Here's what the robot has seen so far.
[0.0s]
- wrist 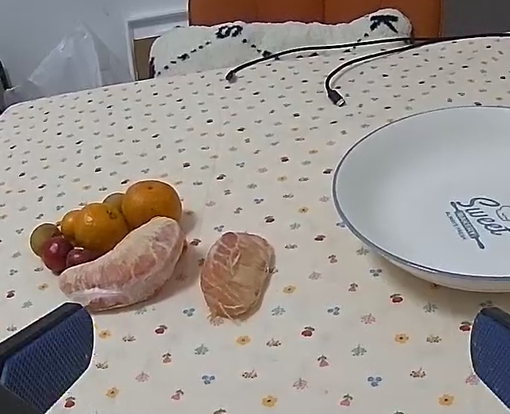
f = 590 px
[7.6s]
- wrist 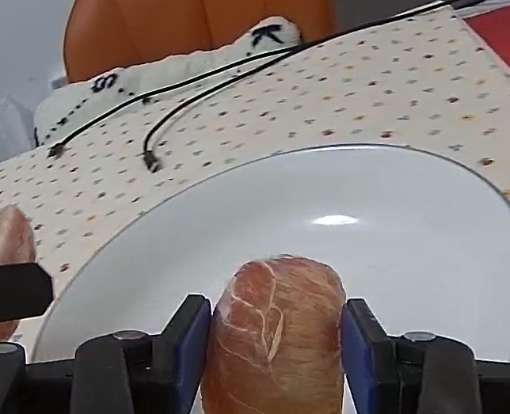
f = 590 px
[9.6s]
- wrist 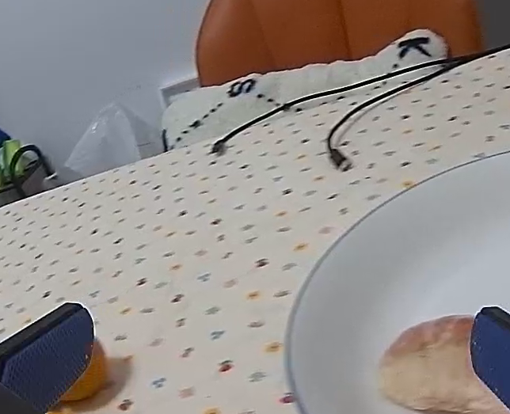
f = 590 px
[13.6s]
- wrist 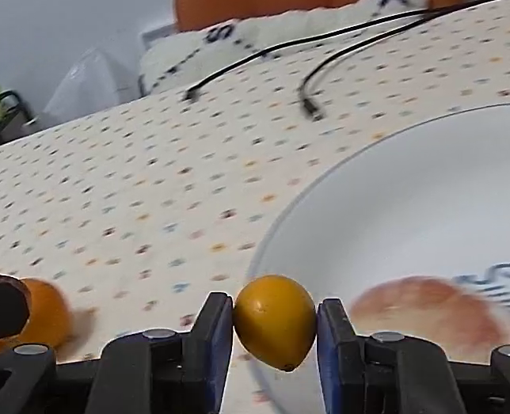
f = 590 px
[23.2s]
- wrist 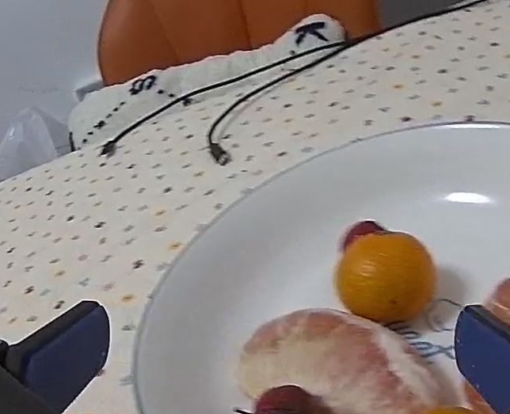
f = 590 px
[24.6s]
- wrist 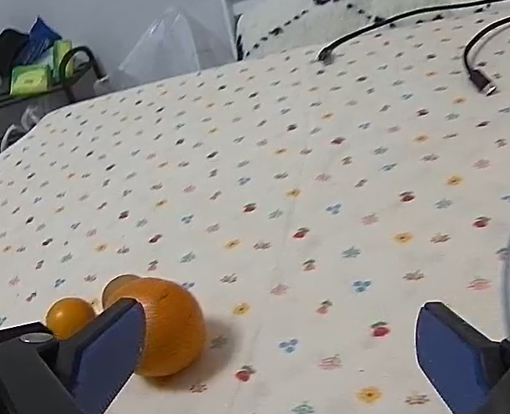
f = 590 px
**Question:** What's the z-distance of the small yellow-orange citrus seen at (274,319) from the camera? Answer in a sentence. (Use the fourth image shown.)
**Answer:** Measured from the camera, the small yellow-orange citrus seen at (274,319) is 127 mm away.

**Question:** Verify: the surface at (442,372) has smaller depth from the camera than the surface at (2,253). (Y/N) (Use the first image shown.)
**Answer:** Y

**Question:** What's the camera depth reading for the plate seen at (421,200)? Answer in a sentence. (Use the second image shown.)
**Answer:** The photo places the plate seen at (421,200) at a depth of 253 mm.

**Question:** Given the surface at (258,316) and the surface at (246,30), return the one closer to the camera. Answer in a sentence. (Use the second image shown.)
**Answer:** Comparing the surface at (258,316) with the surface at (246,30), the nearer to the camera is the surface at (258,316).

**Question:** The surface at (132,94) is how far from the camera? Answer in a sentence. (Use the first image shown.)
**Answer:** The distance from the camera to the surface at (132,94) is 689 mm.

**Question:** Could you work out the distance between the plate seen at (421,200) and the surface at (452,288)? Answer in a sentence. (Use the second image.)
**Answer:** The plate seen at (421,200) and the surface at (452,288) are 48 mm apart.

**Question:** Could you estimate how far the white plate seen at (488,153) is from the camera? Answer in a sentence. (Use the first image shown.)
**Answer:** Looking through the camera, the white plate seen at (488,153) is about 421 mm away.

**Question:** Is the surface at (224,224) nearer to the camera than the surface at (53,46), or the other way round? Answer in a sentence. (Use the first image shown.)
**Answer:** Of the surface at (53,46) and the surface at (224,224), the lower depth value goes to the surface at (224,224).

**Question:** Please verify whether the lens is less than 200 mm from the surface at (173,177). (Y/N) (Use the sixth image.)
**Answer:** N

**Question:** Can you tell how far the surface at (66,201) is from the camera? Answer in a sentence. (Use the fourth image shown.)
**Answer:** The photo places the surface at (66,201) at a depth of 445 mm.

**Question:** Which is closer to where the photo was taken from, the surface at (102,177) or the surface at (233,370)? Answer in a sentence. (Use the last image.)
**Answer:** Of the surface at (233,370) and the surface at (102,177), the one nearer the lens is the surface at (233,370).

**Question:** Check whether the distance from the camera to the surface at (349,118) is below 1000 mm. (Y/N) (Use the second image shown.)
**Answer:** Y

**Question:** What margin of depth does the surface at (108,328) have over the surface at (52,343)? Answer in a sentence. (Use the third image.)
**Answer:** Subtracting the depth of the surface at (52,343) from that of the surface at (108,328) gives 240 mm.

